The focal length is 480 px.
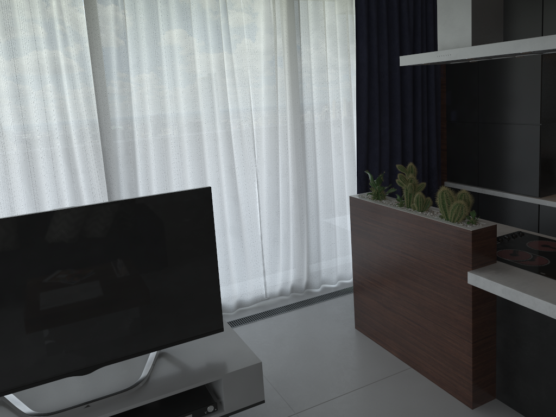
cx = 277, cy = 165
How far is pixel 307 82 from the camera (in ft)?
12.6

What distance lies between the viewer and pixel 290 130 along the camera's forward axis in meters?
3.87

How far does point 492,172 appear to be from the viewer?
4.02 m

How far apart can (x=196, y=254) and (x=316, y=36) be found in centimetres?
230

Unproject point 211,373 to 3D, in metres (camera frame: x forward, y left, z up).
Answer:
(2.08, 0.29, -0.90)

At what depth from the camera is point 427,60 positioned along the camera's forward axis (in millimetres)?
2769

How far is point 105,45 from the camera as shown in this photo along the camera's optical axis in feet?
10.3

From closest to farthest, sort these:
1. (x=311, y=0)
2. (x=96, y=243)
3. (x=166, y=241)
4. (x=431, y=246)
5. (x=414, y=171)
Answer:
1. (x=96, y=243)
2. (x=166, y=241)
3. (x=431, y=246)
4. (x=414, y=171)
5. (x=311, y=0)

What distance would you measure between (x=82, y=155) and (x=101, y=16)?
0.91 meters

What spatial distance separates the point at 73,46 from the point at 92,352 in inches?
77.7

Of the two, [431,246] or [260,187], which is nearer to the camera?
[431,246]

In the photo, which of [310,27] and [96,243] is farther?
[310,27]

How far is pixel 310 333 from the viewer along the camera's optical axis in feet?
11.1

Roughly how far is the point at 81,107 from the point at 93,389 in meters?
1.81

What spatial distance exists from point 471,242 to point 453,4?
4.32 feet

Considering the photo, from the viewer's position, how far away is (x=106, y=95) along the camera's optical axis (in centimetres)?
317

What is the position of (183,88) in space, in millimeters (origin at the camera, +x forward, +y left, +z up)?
(3443, 680, 556)

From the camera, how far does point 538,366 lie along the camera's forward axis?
7.56ft

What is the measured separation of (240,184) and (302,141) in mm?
603

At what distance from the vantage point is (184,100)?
11.3ft

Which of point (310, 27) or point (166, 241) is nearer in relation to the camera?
point (166, 241)

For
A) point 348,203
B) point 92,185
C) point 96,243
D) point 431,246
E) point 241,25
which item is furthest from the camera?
point 348,203

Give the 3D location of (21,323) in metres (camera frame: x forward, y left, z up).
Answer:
(1.88, 1.01, -0.62)
